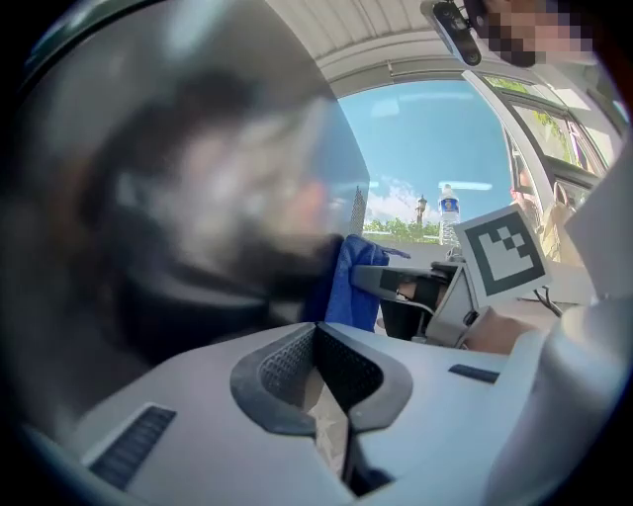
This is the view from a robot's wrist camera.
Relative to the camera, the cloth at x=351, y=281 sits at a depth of 18.5 cm.
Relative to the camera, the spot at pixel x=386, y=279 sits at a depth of 14.5 cm.
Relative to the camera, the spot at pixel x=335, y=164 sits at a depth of 15.9 cm.
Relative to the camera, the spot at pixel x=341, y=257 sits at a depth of 18.7 cm.
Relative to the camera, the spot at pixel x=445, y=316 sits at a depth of 8.6 cm.
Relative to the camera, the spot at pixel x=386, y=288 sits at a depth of 14.2 cm.
